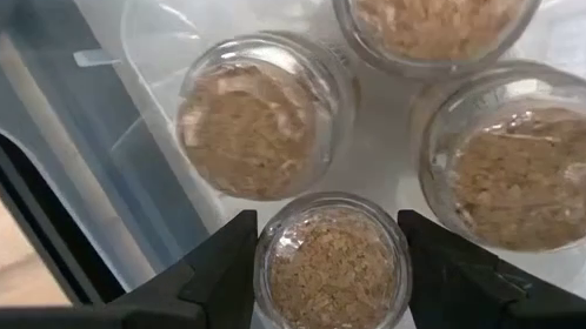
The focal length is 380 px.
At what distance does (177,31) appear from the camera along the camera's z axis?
14.4 cm

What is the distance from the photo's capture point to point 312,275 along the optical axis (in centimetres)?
7.9

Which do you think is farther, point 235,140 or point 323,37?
point 323,37

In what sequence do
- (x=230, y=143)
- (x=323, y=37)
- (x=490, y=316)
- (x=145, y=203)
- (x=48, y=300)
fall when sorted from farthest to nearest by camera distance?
(x=48, y=300)
(x=145, y=203)
(x=323, y=37)
(x=230, y=143)
(x=490, y=316)

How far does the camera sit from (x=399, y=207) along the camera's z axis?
14.6cm

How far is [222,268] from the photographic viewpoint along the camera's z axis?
7.1 centimetres

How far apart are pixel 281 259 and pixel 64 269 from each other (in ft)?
0.485

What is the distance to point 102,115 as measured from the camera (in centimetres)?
15.1

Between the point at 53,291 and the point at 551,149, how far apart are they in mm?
251

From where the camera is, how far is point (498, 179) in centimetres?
7.1

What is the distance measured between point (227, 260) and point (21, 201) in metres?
0.148

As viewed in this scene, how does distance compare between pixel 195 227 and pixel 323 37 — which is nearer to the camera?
pixel 323 37

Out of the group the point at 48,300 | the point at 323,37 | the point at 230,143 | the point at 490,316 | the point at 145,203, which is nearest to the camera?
the point at 490,316

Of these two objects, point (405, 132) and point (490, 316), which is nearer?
point (490, 316)

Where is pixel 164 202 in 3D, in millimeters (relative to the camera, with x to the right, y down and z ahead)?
(-55, 16, 162)

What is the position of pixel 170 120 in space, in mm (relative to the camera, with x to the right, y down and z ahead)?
(-51, -18, 159)

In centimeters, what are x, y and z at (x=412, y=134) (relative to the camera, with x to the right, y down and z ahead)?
(4.2, -1.1, 13.4)

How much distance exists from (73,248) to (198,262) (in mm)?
135

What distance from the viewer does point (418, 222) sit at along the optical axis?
9.5 cm

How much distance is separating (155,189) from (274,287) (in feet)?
0.320

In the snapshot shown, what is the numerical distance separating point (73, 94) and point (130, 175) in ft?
0.122

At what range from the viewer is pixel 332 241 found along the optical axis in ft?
0.261

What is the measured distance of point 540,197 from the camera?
0.070 m
